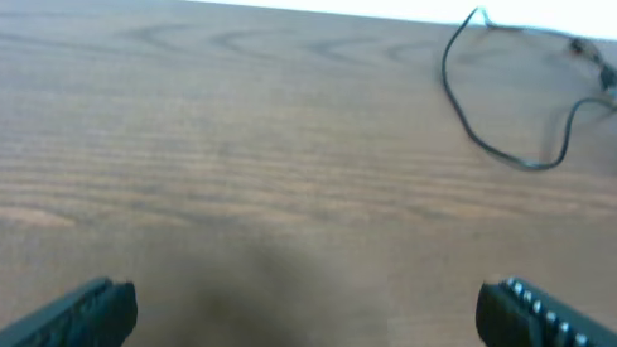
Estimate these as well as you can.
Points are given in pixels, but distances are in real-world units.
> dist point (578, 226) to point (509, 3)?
38.1 cm
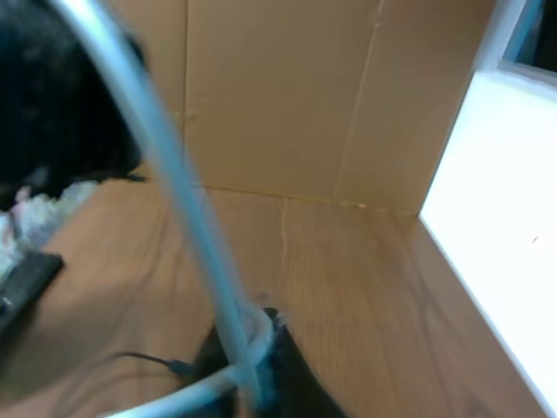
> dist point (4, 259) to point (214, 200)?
72.6 cm
